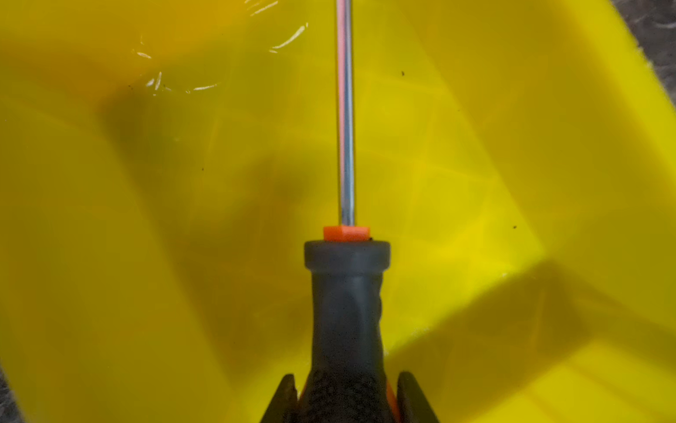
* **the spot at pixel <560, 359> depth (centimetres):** 12.8
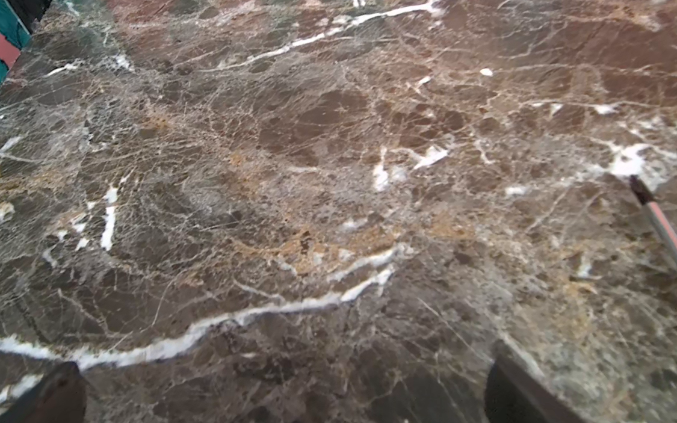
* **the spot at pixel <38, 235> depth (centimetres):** 21.0
